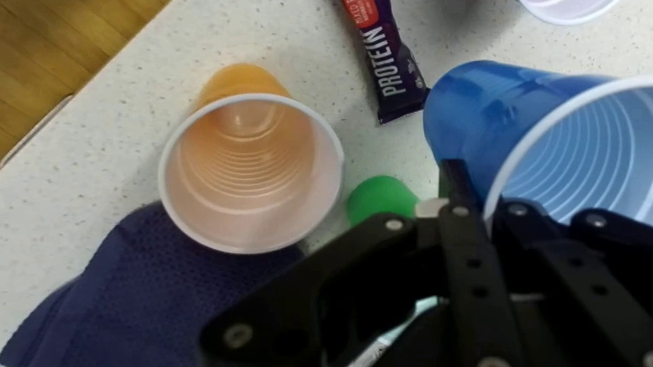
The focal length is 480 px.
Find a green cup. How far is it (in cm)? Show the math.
Location: (380, 196)
Endpoints: (346, 203), (414, 193)
Apparent size = sqrt((414 - 346)**2 + (203 - 193)**2) = 69 px
Actual size ~ 5.8 cm
Distance = focal length * actual size / apparent size = 480 * 5.8 / 69 = 40.3 cm
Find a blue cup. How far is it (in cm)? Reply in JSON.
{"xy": [476, 106], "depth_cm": 17.2}
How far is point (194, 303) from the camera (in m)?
0.332
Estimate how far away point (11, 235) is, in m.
0.335
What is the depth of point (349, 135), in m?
0.381
